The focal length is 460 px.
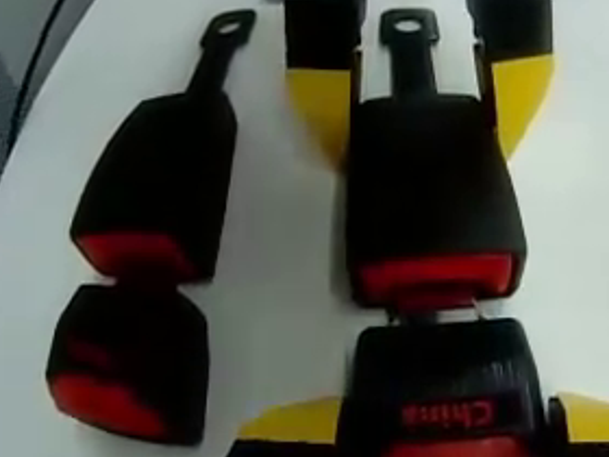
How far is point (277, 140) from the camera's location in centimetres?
19.1

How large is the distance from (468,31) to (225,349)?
0.176 metres

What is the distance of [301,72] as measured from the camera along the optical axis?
0.441 ft

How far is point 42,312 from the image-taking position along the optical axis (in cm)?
17.3

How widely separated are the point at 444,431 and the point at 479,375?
0.018 m

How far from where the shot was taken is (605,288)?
13.3 cm

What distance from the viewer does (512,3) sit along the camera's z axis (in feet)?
0.366

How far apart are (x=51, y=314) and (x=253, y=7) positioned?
0.620ft

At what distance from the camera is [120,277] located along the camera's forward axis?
0.155 m

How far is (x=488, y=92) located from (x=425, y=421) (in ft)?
0.329

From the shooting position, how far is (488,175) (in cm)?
12.9

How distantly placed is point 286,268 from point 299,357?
0.105 ft

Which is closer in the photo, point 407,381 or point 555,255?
point 407,381

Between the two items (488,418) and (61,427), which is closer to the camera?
(488,418)

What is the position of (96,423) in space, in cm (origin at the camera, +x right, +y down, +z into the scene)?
(-6.8, 5.8, 12.4)

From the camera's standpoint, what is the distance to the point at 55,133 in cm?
22.8

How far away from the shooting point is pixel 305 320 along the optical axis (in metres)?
0.151

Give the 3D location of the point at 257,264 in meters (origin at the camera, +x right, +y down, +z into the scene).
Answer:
(-0.017, 0.013, 0.165)

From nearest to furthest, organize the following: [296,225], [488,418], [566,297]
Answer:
[488,418]
[566,297]
[296,225]

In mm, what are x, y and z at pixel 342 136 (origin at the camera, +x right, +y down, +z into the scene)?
(12, -30, 150)

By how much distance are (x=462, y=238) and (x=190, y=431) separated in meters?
0.098

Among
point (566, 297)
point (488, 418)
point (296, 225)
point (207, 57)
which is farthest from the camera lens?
point (207, 57)

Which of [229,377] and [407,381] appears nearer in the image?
[407,381]
